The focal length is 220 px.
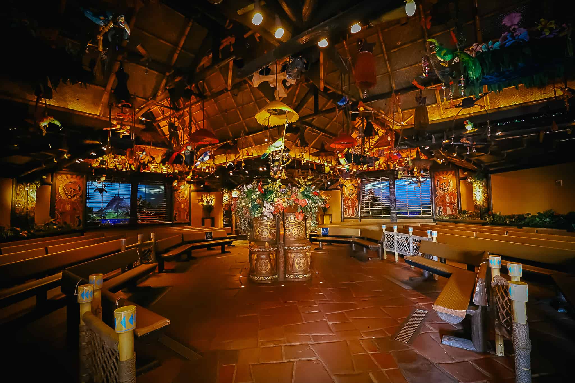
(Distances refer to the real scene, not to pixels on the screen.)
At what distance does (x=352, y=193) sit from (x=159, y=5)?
1141 cm

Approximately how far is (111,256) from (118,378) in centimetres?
301

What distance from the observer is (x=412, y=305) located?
3.62 metres

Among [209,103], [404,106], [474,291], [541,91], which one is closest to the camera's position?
[474,291]

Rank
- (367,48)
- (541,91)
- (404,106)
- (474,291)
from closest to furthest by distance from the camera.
(474,291) → (367,48) → (541,91) → (404,106)

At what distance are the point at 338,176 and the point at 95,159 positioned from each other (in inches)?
376

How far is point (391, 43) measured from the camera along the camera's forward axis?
571 cm

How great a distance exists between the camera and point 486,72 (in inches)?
116

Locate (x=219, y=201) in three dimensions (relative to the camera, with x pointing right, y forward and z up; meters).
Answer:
(-4.17, 13.67, -0.59)

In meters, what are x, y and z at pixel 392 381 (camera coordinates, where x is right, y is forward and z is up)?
(0.95, 2.01, -1.72)

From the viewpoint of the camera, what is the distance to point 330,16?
8.87 feet

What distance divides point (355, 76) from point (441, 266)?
3721 mm

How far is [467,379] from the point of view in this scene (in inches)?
79.3

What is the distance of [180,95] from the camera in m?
5.51

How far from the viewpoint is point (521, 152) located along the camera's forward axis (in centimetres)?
775

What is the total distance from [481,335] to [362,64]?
13.4 feet

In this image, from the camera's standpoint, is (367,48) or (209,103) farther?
(209,103)

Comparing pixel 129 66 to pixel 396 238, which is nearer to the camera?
pixel 129 66

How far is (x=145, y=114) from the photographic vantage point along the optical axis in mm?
7828

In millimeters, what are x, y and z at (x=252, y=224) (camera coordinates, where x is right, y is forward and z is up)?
(-826, 5215, -770)

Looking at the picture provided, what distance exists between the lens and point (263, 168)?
999 centimetres

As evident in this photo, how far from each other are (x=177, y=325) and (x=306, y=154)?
30.4 ft

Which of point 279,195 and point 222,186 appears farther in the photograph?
point 222,186
